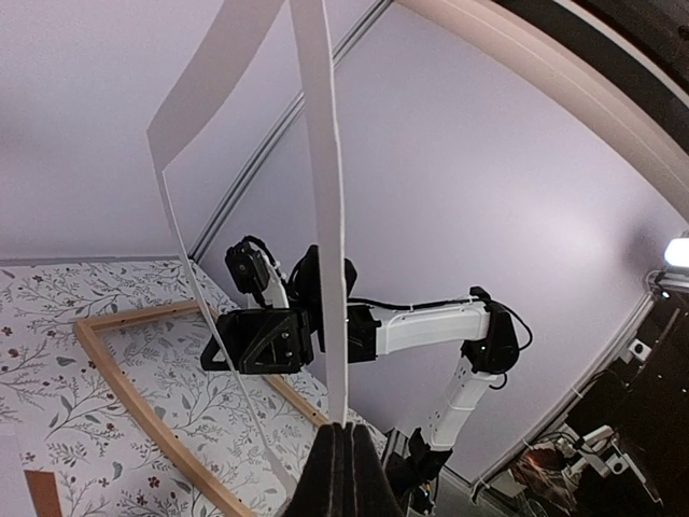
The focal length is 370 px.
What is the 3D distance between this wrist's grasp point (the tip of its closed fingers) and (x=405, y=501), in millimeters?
702

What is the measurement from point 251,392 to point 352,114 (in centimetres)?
70.4

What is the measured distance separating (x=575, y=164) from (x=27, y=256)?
46.74 inches

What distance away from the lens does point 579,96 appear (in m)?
1.313

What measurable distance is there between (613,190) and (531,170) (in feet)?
0.743

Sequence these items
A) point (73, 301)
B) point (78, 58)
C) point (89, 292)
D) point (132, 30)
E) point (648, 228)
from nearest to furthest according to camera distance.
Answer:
point (78, 58), point (132, 30), point (73, 301), point (89, 292), point (648, 228)

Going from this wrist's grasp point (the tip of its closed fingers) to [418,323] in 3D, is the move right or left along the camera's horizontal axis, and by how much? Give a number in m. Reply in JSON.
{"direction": "right", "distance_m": 0.107}

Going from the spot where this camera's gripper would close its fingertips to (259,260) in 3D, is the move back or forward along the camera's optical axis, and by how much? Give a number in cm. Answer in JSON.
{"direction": "forward", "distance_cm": 28.6}

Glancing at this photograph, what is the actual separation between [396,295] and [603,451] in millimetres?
690

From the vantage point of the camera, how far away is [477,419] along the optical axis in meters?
0.829

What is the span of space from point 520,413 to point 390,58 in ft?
3.220

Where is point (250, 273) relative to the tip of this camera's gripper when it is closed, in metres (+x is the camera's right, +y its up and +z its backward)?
(-0.096, 0.031, -0.285)

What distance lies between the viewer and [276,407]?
2.184ft

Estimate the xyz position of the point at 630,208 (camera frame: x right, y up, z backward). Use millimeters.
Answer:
(719, 112, -713)

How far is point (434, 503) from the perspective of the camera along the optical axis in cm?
66.0

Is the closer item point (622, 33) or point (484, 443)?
point (484, 443)

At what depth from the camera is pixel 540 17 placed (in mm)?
1324

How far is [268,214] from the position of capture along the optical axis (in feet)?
3.180

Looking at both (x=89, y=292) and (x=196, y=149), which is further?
(x=196, y=149)

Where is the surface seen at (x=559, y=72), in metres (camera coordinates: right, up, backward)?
(0.991, 0.821, -1.327)

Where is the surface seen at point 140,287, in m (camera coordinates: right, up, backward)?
(-0.421, -0.070, -0.691)

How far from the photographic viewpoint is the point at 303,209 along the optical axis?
94.1cm

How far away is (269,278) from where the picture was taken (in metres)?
0.396

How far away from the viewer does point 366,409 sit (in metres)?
0.896

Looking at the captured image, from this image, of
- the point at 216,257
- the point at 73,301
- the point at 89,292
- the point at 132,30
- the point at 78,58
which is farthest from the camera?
the point at 216,257

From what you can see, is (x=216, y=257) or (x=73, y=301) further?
(x=216, y=257)

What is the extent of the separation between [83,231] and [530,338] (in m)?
1.006
